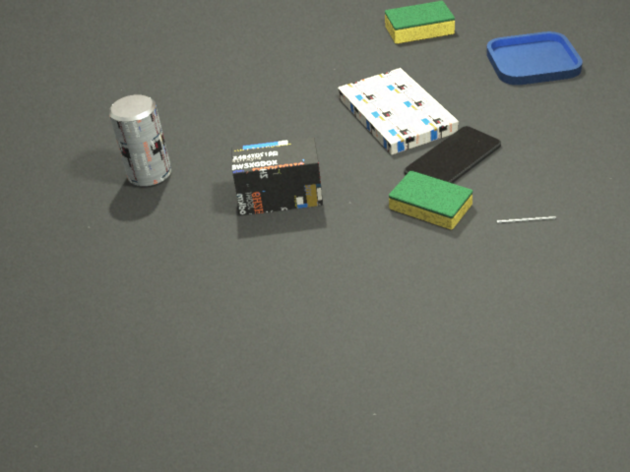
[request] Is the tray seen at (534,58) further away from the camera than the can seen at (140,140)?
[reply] Yep
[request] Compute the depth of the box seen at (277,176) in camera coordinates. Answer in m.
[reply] 1.2
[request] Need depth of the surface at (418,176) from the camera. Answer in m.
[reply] 1.2
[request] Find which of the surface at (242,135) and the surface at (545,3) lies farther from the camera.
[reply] surface at (545,3)
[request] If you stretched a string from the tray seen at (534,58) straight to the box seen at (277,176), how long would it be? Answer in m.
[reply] 0.6
